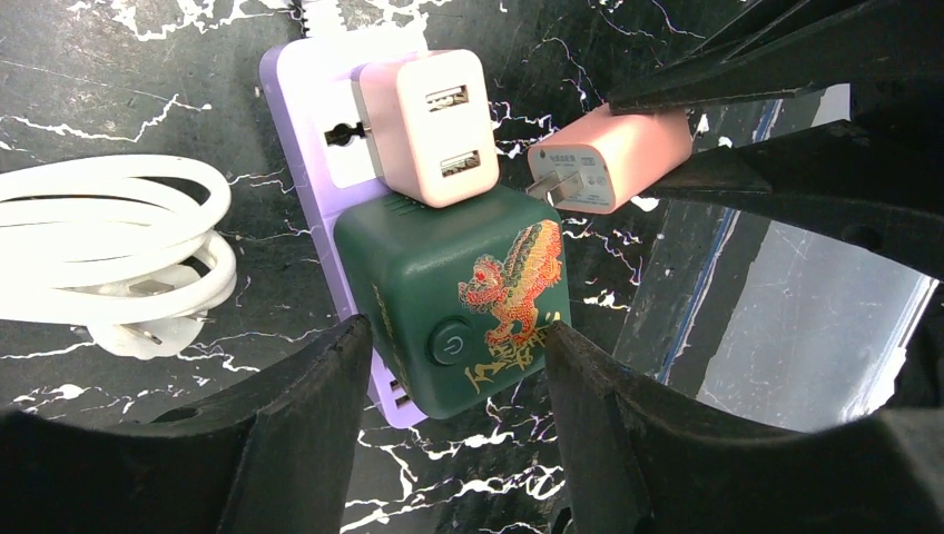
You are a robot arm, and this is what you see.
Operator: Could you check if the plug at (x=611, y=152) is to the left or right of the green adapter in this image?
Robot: Right.
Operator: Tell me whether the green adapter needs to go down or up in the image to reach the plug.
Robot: Up.
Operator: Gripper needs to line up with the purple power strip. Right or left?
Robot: Left.
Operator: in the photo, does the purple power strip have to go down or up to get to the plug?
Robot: Down.
